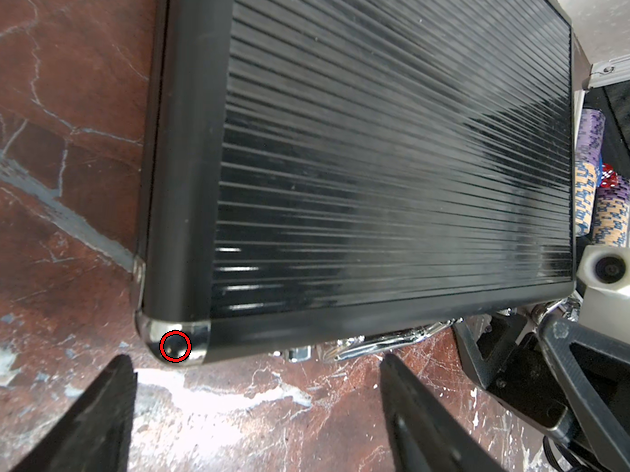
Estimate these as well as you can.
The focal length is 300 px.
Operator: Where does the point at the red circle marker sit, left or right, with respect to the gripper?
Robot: Left.
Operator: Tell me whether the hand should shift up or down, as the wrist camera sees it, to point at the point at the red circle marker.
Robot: Up.
